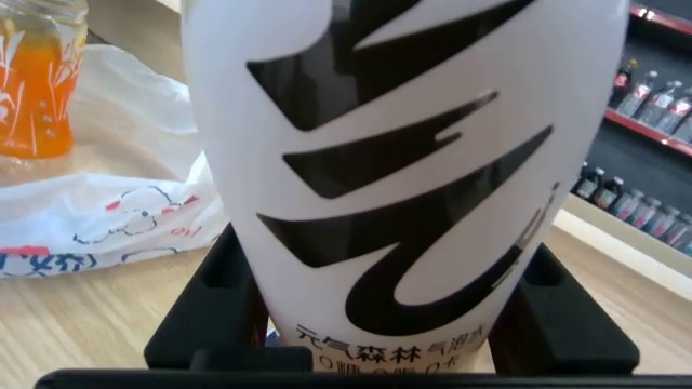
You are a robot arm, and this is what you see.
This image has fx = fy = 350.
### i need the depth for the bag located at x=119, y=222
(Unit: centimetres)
26.6cm

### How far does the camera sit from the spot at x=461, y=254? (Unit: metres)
0.061m

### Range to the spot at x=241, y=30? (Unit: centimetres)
4.6cm

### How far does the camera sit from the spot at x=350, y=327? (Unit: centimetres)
7.1cm

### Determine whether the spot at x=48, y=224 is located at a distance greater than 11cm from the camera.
yes

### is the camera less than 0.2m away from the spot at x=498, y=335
yes

